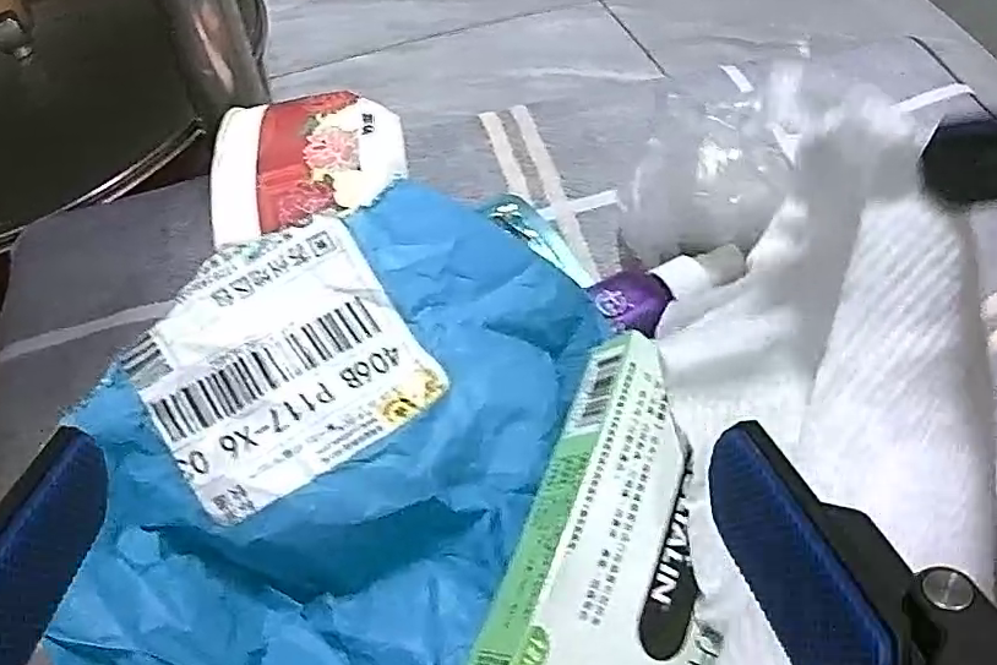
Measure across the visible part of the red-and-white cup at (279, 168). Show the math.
Physical span ≈ 8.2 cm
Endpoints: (210, 180), (406, 147)
Span in pixels = sqrt((406 - 210)^2 + (180 - 147)^2) = 199 px
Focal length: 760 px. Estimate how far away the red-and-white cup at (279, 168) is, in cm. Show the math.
Distance from the camera = focal length * physical span / span in pixels = 760 * 8.2 / 199 = 31.3 cm
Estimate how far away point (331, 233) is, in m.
0.216
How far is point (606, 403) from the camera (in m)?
0.194
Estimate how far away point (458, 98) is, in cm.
75.0
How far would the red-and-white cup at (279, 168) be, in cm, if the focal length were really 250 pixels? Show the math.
Distance from the camera = focal length * physical span / span in pixels = 250 * 8.2 / 199 = 10.3 cm
